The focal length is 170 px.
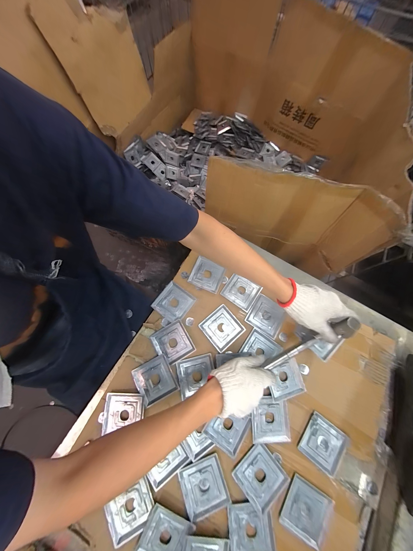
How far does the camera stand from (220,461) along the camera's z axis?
377 millimetres

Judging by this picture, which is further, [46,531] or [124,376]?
[124,376]

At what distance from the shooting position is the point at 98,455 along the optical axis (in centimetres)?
24.9

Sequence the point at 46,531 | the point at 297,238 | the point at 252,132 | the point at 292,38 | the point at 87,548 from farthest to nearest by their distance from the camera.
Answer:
the point at 252,132
the point at 292,38
the point at 297,238
the point at 87,548
the point at 46,531

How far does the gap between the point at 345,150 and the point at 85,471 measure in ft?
4.874

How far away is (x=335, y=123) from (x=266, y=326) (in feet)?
3.673

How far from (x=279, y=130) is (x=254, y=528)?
1592 millimetres

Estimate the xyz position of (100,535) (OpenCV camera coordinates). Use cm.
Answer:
(-20.8, 51.1, 34.1)

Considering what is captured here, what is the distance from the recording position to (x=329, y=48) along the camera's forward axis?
71.9 cm

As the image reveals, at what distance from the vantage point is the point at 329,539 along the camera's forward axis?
0.356 meters

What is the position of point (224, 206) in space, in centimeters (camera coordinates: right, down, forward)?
(6.3, -24.2, 61.1)

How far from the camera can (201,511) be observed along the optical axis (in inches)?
13.84

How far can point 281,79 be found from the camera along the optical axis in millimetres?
881

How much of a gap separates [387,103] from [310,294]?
3.362 feet

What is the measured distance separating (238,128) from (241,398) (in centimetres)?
138.9

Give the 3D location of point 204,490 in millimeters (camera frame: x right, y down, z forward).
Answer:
(-5, 451, 364)

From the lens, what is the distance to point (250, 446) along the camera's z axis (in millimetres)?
394

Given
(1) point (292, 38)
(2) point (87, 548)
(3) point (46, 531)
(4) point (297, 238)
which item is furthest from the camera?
(1) point (292, 38)

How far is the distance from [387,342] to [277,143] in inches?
47.31

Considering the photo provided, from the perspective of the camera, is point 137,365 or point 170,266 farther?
point 170,266

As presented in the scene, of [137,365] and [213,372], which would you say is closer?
[213,372]

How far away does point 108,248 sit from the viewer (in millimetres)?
1255

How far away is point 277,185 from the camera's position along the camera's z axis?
1.616ft
